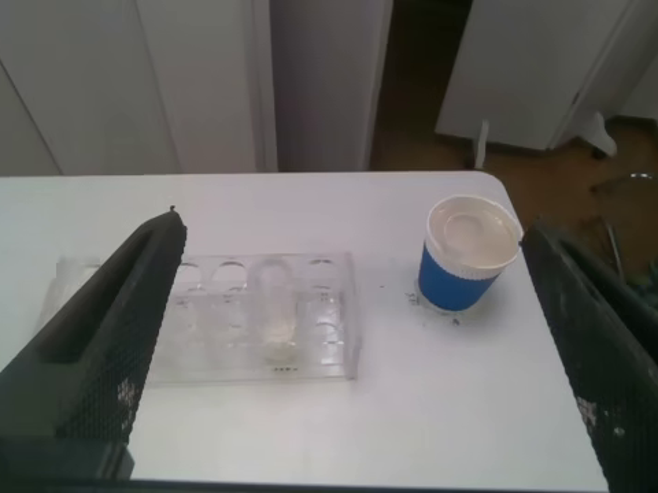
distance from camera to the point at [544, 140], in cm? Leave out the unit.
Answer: 151.5
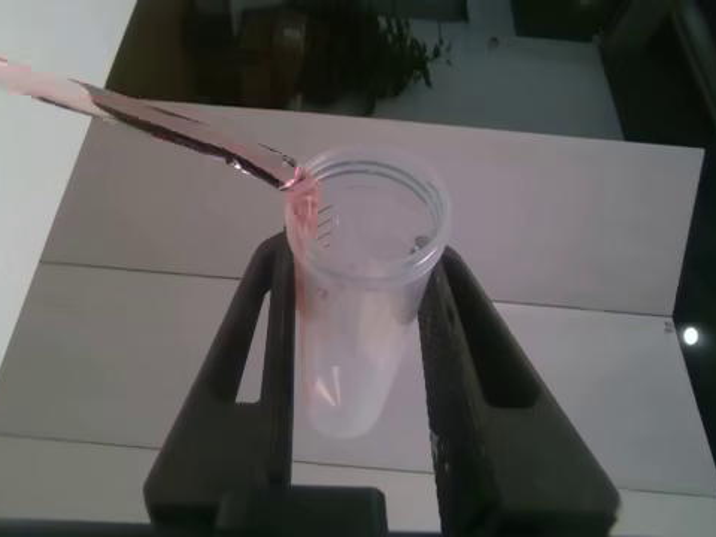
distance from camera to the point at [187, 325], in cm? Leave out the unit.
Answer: 104.4
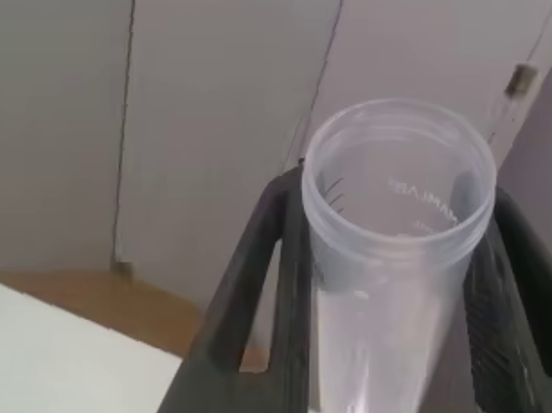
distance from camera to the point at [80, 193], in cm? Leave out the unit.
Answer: 138.2
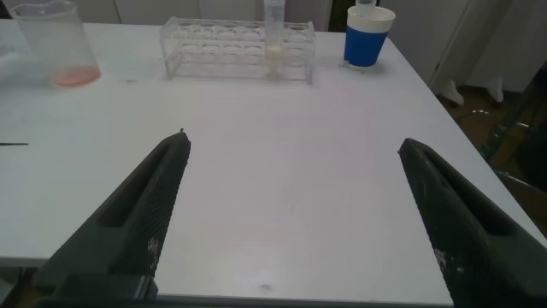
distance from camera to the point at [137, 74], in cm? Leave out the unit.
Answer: 46.5
